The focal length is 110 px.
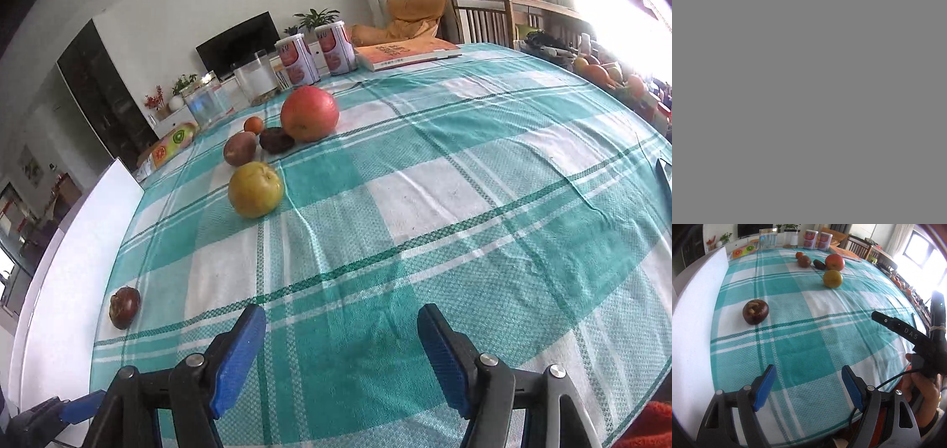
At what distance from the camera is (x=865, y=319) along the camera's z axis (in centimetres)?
20.9

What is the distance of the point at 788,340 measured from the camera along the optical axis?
0.516 ft

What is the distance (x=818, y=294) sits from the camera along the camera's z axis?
0.22 metres

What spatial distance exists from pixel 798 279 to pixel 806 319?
12.9 centimetres

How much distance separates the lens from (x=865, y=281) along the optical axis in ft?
1.08

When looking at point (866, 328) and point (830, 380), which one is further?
point (866, 328)

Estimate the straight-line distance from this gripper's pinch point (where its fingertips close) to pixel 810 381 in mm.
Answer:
23

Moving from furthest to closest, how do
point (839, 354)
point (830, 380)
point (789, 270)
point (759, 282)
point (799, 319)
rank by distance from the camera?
point (789, 270), point (759, 282), point (799, 319), point (839, 354), point (830, 380)

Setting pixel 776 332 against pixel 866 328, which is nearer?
pixel 776 332

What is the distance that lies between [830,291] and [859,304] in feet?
0.26

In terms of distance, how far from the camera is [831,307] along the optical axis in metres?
0.21

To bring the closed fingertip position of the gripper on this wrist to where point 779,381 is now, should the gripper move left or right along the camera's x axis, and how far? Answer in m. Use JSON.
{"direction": "left", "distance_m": 0.038}

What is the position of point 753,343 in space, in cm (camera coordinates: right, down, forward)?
(-8.2, 0.8, 14.5)

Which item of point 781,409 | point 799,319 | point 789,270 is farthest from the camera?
point 789,270

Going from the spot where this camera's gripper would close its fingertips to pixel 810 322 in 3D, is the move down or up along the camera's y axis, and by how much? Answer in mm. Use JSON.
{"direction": "up", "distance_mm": 60}

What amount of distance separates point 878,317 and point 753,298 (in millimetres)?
242

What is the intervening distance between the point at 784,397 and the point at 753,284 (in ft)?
0.81

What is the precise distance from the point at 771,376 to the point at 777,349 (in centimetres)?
5.7

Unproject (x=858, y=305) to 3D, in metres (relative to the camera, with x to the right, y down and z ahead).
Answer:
(0.121, -0.078, 0.230)

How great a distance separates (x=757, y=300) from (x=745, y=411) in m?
0.16

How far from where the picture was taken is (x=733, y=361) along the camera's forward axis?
0.410ft

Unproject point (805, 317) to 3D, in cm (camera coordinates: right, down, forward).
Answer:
(-0.4, -3.5, 18.3)

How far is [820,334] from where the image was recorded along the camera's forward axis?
0.562 feet

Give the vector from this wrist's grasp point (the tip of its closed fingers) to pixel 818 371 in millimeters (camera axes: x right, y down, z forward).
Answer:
(14, 12, 11)

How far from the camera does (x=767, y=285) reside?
0.21 meters

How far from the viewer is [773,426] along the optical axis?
3.75 inches
